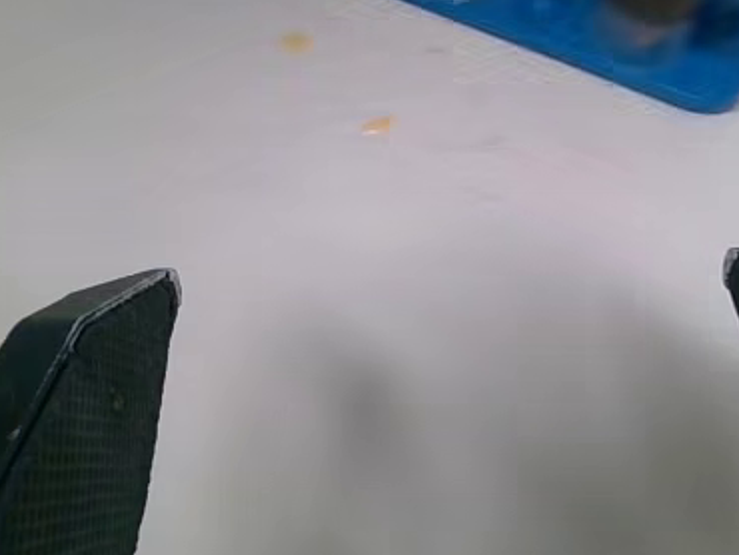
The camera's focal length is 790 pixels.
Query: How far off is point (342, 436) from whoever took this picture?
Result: It's about 15.4 cm away.
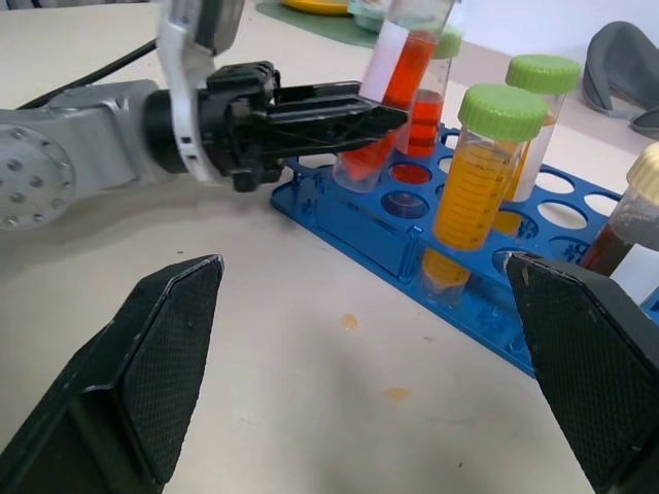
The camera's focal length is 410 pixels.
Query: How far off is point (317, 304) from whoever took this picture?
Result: It's about 22.9 cm away.
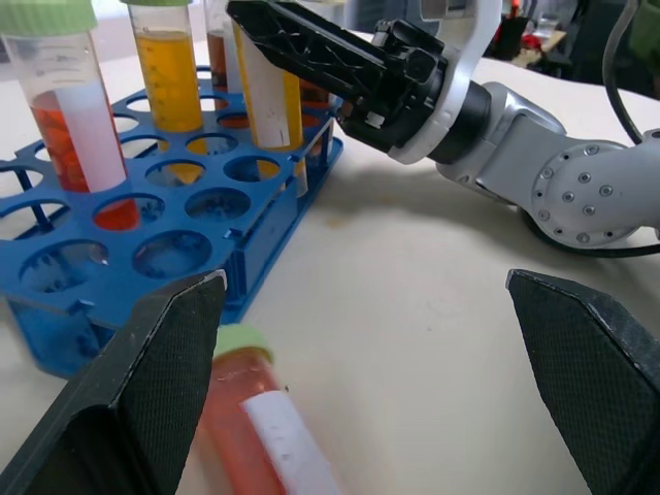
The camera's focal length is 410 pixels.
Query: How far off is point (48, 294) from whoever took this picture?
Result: It's about 13.5 cm away.
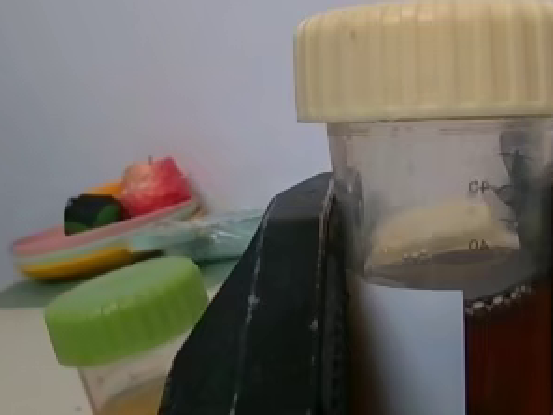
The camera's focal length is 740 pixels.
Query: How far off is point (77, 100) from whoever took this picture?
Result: It's about 85.9 cm away.
